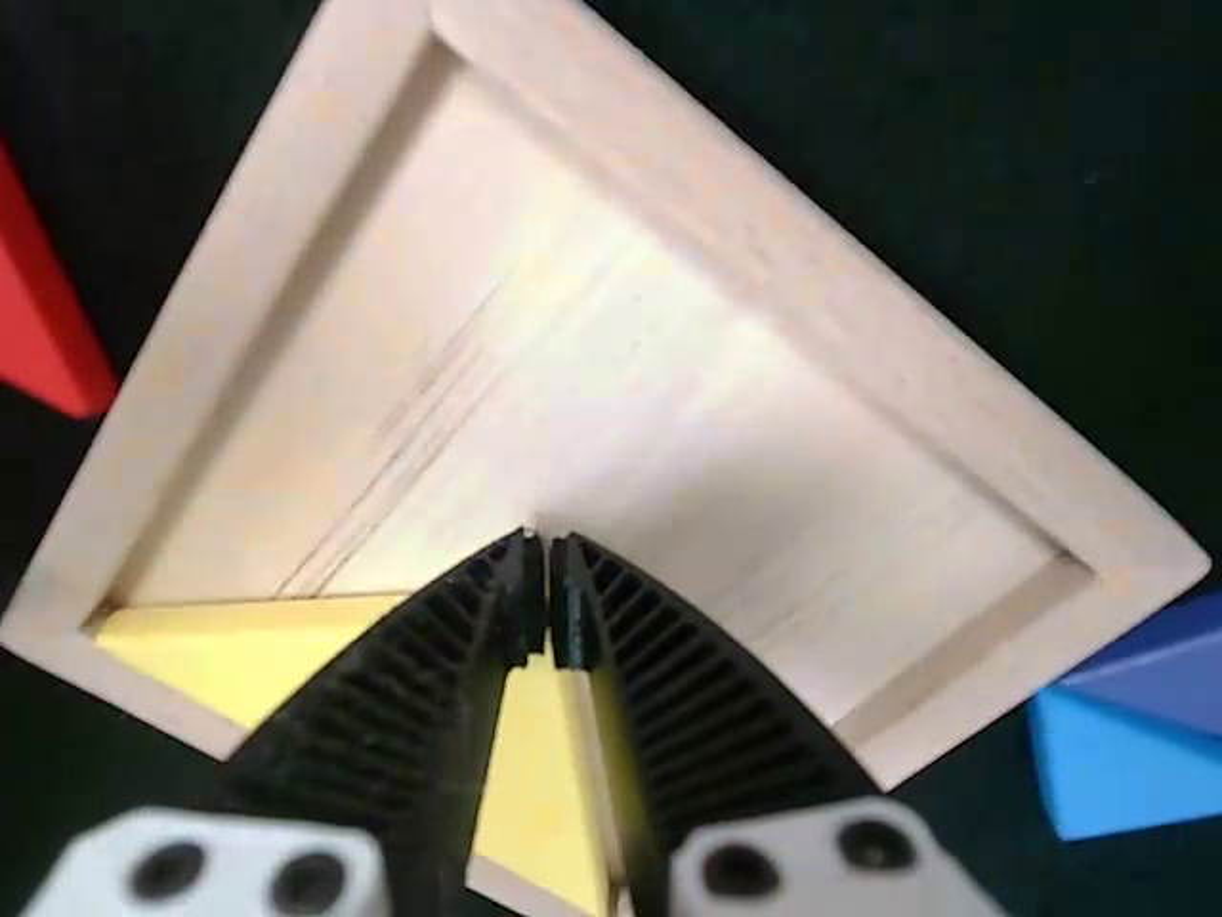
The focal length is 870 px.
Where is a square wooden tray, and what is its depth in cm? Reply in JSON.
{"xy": [493, 291], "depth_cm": 11.1}
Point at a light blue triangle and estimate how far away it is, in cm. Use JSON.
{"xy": [1117, 768], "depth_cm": 13.8}
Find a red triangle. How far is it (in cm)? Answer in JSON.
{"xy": [52, 358], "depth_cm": 11.3}
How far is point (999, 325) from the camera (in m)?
0.114
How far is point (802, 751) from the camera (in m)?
0.089
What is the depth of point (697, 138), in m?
0.098
